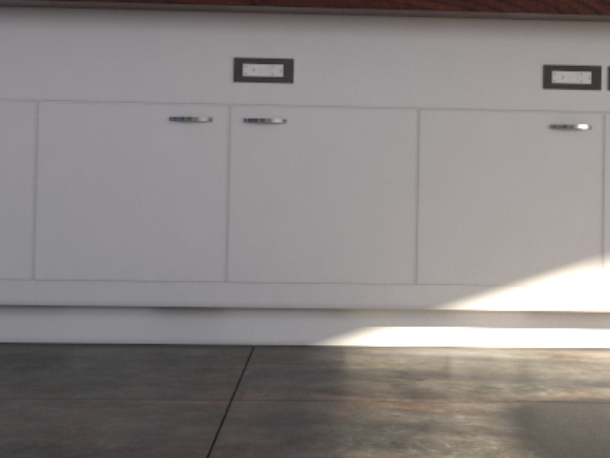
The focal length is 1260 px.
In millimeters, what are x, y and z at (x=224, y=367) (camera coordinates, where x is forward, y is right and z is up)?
(3039, -189, -327)

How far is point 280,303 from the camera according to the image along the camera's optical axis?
11.4 ft

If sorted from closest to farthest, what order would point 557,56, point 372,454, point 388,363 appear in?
1. point 372,454
2. point 388,363
3. point 557,56

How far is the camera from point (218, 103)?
3.45 m

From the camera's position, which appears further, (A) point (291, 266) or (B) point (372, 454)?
(A) point (291, 266)

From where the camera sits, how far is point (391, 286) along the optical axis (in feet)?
11.4

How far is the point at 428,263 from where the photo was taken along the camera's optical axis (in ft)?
11.3

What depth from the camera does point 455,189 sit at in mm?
3453

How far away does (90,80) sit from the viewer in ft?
11.3

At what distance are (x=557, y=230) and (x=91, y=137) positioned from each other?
1298 mm

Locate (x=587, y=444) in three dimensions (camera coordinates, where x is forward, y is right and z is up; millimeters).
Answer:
(2090, 471, -358)

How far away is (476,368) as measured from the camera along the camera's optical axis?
305cm

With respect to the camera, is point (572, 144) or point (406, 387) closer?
point (406, 387)

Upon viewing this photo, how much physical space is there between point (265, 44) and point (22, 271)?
0.90 m

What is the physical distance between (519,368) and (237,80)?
1.10m

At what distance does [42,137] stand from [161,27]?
0.44 meters

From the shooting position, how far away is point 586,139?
345 centimetres

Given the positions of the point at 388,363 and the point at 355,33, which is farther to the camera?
the point at 355,33

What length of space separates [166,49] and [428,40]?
2.35 ft

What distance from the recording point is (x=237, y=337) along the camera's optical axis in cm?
352

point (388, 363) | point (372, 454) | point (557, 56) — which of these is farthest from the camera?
point (557, 56)

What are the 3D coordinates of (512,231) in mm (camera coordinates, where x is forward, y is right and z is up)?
(3453, 572, -8)

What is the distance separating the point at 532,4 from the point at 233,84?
0.84m
